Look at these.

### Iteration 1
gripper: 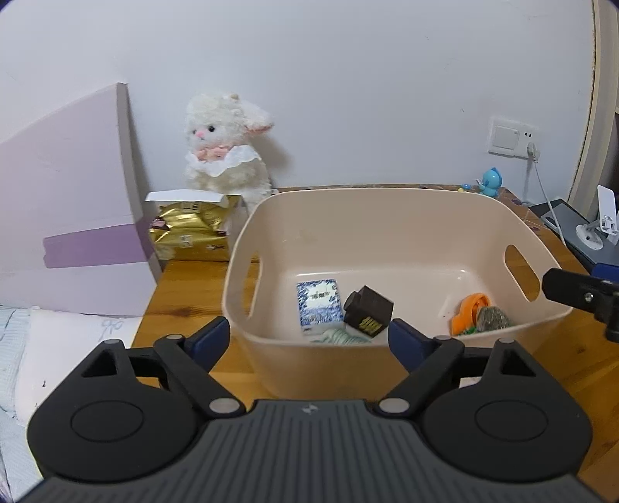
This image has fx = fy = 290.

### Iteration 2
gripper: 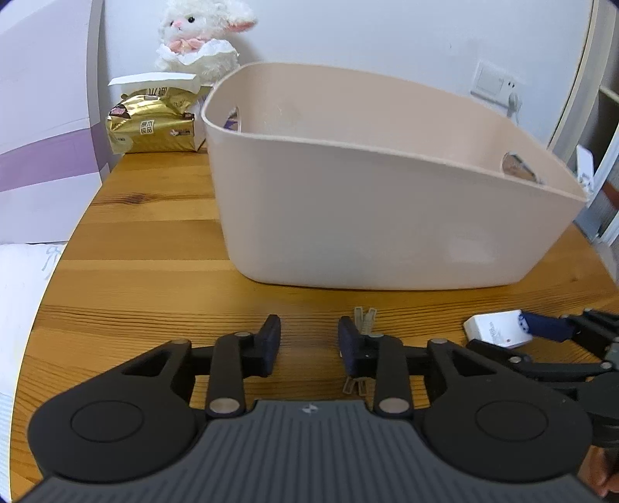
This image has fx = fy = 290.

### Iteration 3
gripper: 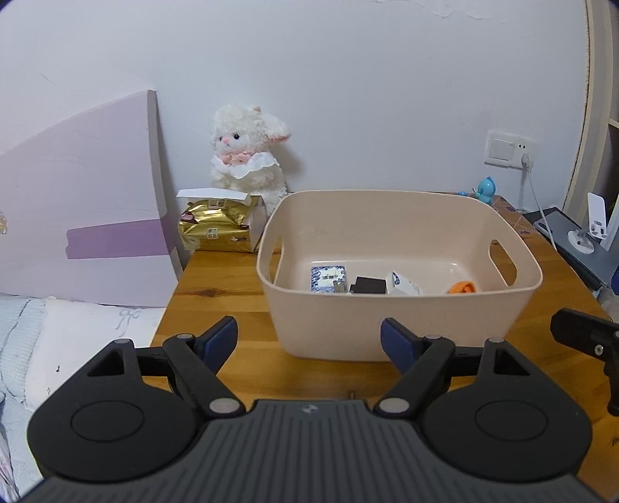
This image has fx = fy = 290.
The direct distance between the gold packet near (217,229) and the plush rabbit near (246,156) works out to 151 millimeters.
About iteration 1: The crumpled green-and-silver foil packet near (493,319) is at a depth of 254 millimeters.
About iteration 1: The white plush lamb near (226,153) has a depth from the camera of 437 millimeters.
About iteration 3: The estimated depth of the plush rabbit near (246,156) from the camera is 510 millimeters.
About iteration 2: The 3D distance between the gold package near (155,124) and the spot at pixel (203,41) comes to 158 millimeters.
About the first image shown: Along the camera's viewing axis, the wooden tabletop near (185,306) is 351 millimeters out.
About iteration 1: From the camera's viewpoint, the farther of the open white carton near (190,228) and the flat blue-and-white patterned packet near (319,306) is the open white carton.
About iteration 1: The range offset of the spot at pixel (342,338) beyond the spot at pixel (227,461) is 244 millimeters.
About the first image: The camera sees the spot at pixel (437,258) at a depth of 370 millimeters.
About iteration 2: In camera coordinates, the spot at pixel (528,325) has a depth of 182 millimeters.
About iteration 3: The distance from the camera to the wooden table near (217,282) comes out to 423 millimeters.
